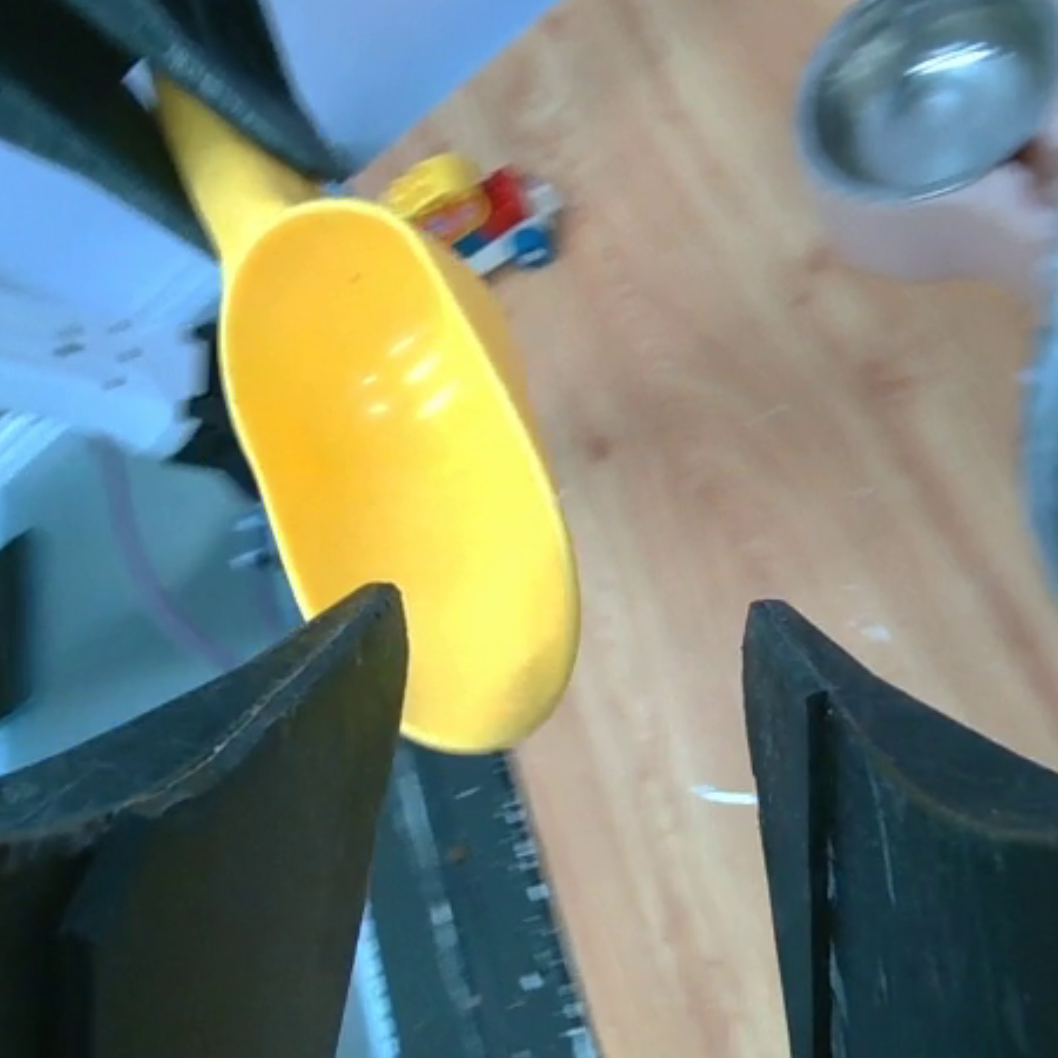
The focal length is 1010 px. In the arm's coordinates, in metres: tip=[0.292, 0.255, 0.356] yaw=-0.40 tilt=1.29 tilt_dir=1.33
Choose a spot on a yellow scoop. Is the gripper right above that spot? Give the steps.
Yellow scoop: at (367, 358)
Going straight down, the gripper lands at: (574, 611)
Gap right in the image ≈ -0.062 m
Gap up in the image ≈ 0.066 m
Image right, in the arm's axes = (cos(yaw), sin(yaw)) = (cos(-0.40), sin(-0.40)) = (0.921, -0.389)
Image up, in the arm's axes = (-sin(yaw), cos(yaw)) = (0.389, 0.921)
Move = gap right × image right + gap up × image up = -0.062 × (0.921, -0.389) + 0.066 × (0.389, 0.921) = (-0.031, 0.085) m
Goal = tip + move = (0.292, 0.255) + (-0.031, 0.085) = (0.261, 0.340) m
Distance to move = √((-0.031)² + 0.085²) = 0.090 m
Lined up (within 0.02 m)? 0.090 ≥ 0.02, so no
